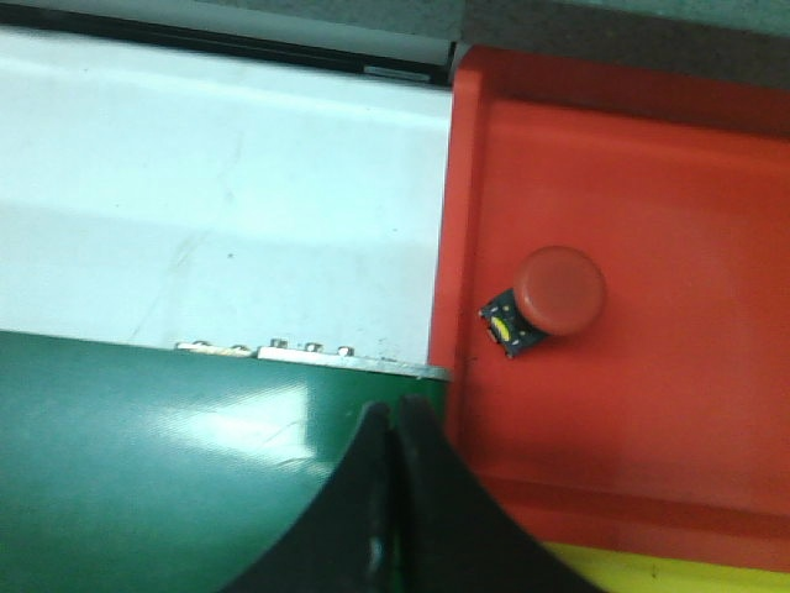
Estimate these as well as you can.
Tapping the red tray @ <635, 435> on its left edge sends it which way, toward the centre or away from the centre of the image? away from the centre
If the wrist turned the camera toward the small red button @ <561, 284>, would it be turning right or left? right
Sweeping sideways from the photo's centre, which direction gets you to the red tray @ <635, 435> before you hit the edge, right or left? right
